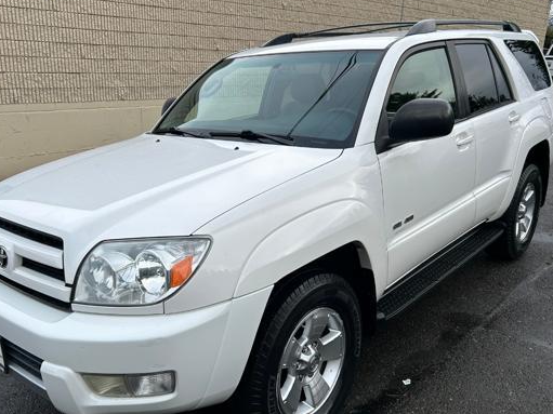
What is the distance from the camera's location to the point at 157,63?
8744 millimetres

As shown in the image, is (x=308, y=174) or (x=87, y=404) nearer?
(x=87, y=404)

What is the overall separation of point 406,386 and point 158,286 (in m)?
1.74

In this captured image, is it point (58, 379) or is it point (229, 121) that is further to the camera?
point (229, 121)

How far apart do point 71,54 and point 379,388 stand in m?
6.49

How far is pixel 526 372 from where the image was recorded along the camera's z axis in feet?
10.6

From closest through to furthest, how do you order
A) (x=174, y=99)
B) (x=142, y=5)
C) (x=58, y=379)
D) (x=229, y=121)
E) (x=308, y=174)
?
1. (x=58, y=379)
2. (x=308, y=174)
3. (x=229, y=121)
4. (x=174, y=99)
5. (x=142, y=5)

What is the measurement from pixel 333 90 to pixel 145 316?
1.75 meters

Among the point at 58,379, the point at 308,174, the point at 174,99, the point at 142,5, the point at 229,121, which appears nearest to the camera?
the point at 58,379

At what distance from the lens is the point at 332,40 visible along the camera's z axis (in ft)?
11.7

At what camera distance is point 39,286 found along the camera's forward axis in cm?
212

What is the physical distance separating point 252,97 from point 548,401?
2.40 meters

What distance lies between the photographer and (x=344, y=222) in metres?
2.52

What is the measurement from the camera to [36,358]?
2063 millimetres

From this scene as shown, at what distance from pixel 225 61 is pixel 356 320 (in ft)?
7.48

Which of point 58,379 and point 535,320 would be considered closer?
point 58,379

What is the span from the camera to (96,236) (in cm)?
205

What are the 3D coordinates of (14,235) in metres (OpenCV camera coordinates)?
(-1.12, 0.12, 2.34)

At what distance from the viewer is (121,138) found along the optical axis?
8.47 meters

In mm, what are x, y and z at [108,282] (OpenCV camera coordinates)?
(-612, 276, 2002)

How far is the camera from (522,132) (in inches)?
175

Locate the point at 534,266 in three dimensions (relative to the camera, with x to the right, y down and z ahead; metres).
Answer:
(2.26, 0.52, 4.90)

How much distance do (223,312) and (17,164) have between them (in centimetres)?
630
